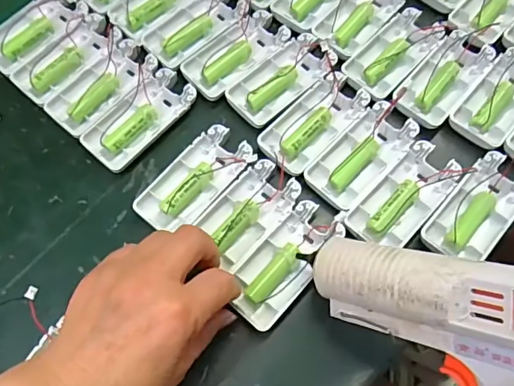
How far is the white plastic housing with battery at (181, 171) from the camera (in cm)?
37.6
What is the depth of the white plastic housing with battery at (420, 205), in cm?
36.8
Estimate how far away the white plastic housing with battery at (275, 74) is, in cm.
41.2
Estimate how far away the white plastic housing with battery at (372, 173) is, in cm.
38.1
